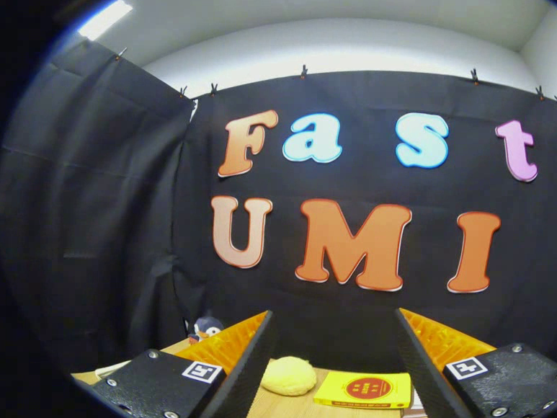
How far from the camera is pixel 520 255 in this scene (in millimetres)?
434

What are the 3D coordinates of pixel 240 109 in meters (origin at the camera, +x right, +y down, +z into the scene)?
(-0.216, -0.559, 1.084)

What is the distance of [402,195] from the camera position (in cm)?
65.8

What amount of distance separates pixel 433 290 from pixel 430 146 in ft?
1.778

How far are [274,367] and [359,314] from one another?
13.44 inches

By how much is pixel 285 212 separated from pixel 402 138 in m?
0.506

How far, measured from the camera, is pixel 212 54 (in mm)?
1553

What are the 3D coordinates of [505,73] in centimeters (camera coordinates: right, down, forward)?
(109.3, -87.5, 57.8)

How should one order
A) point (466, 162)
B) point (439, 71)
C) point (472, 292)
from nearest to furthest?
point (472, 292) < point (466, 162) < point (439, 71)

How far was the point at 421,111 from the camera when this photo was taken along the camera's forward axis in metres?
0.668

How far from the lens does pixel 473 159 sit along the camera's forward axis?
1.827ft

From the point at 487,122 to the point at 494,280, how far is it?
645 millimetres

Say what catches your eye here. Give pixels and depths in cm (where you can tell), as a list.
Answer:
- ceiling light [105, 19]
- white wall [336, 42]: 105.4 cm

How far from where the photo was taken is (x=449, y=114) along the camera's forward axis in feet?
2.017

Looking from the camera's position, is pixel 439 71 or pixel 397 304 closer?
pixel 397 304

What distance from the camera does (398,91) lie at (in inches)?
28.41

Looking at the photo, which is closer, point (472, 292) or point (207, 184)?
point (472, 292)

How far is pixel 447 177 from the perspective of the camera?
0.595 metres
